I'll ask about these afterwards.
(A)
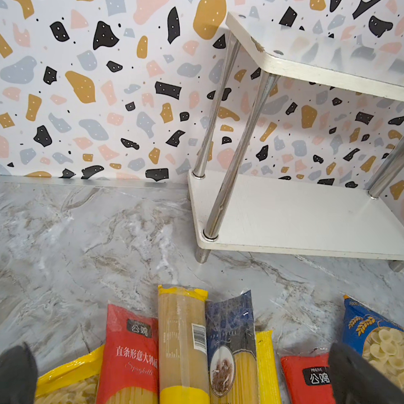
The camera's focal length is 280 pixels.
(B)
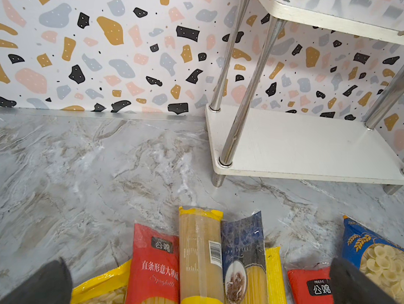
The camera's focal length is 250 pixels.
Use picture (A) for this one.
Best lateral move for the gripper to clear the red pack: left.
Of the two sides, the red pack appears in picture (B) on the right.
